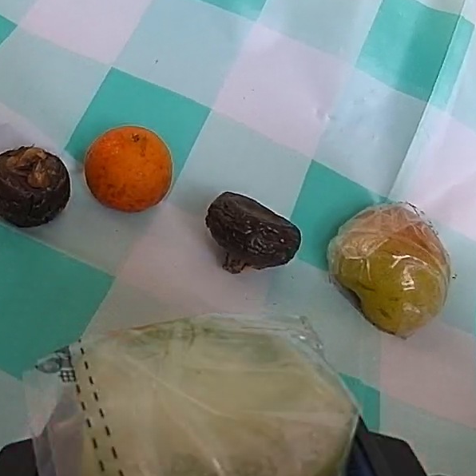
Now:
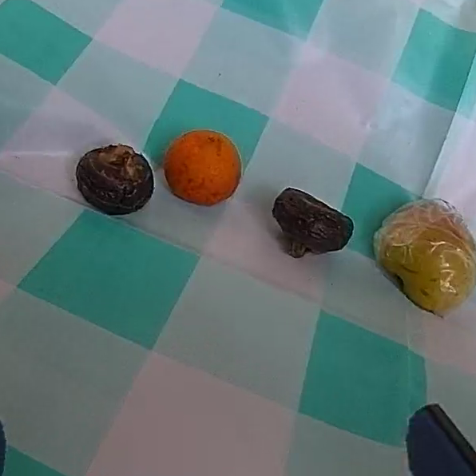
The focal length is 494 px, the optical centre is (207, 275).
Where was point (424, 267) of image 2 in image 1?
[384, 284]
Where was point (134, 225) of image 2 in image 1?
[44, 239]
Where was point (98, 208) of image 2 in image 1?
[6, 220]
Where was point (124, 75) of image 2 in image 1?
[50, 65]
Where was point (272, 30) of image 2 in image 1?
[219, 11]
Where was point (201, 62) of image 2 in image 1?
[137, 48]
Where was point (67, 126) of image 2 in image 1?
out of view
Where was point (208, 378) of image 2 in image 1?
hidden
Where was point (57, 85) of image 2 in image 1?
out of view
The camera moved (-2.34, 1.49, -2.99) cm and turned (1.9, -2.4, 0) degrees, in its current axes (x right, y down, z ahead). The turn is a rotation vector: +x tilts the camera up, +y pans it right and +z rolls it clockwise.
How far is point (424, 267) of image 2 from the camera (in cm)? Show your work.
Match in image 1: (384, 284)
Lens distortion: too large to triangulate
Depth by eye ≈ 23.3 cm
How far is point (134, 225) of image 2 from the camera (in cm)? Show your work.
Match in image 1: (44, 239)
Lens distortion: too large to triangulate
Depth by eye ≈ 22.5 cm
